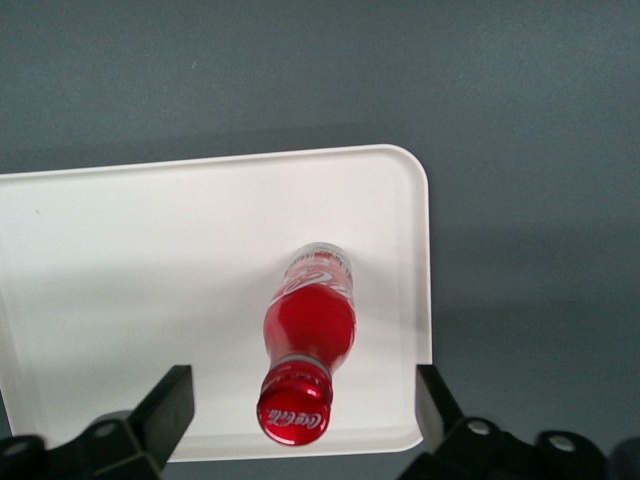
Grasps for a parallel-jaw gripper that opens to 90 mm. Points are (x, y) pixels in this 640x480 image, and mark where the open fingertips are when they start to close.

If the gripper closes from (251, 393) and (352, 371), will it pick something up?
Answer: Yes

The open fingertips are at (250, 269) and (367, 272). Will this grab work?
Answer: No

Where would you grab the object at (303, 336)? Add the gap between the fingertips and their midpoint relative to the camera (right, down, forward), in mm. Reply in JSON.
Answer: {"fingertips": [[245, 346], [358, 356]], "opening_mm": 50, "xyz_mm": [-10, 49, 170]}

